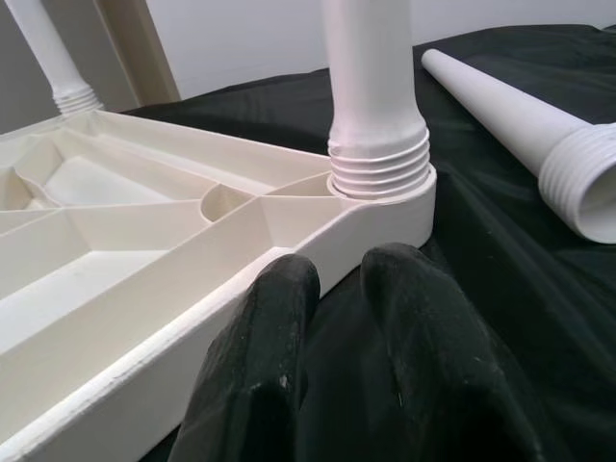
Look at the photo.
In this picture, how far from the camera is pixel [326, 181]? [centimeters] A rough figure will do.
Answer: approximately 20 cm
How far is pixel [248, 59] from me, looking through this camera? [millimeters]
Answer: approximately 530 mm
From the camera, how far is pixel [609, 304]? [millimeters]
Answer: approximately 143 mm
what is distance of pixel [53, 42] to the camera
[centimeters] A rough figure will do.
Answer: approximately 41 cm
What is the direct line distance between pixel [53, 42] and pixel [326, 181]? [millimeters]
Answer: approximately 383 mm
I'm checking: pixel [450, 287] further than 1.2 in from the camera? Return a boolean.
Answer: true
